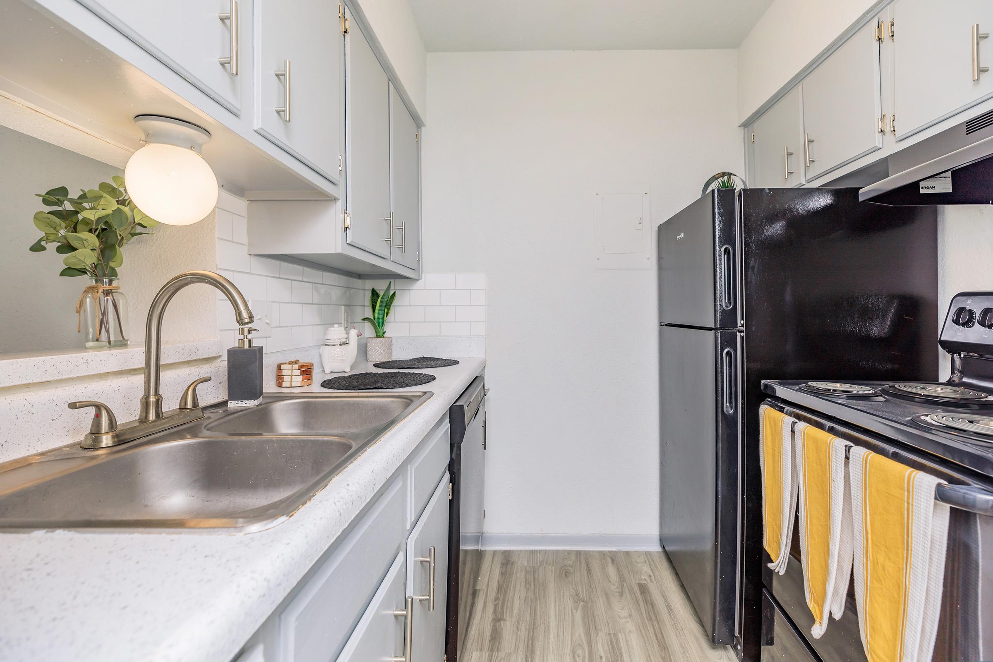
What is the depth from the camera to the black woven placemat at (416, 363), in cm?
212.9
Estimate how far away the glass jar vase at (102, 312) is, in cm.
103.1
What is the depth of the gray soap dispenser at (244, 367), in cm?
117.0
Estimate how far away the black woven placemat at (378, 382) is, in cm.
159.0
